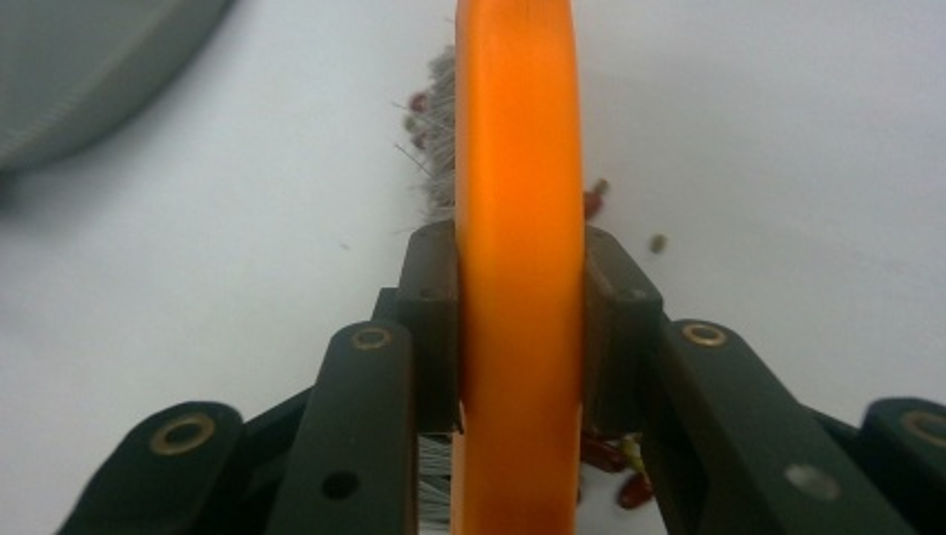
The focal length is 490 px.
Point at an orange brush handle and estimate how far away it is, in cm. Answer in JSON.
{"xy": [520, 224], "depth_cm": 7.3}
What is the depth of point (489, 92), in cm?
7.7
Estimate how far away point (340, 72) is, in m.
0.184
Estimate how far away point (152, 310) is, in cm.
17.8
